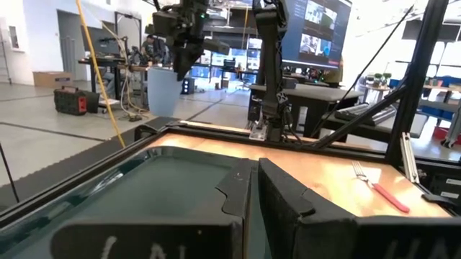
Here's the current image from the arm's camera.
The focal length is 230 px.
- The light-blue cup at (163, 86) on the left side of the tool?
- yes
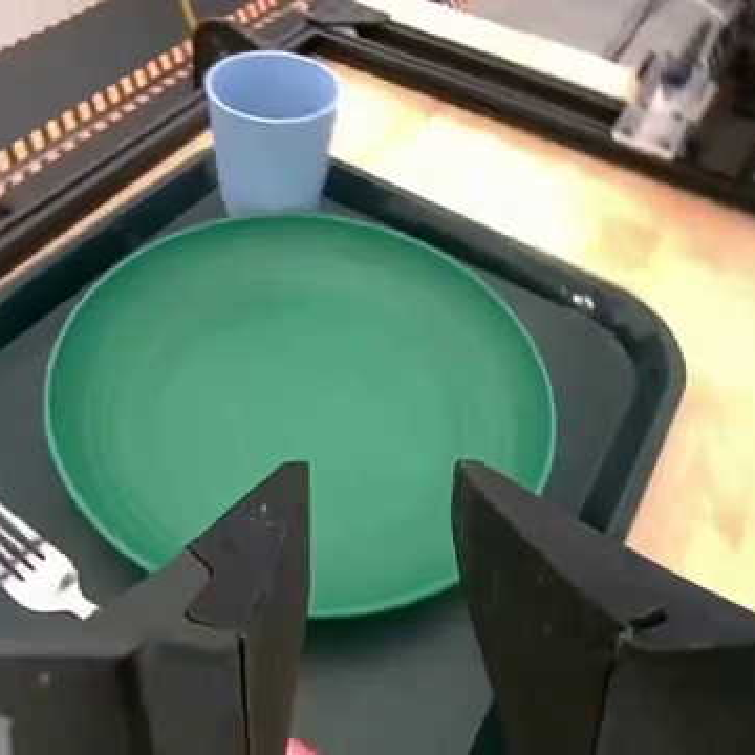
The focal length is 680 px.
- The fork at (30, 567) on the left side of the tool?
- yes
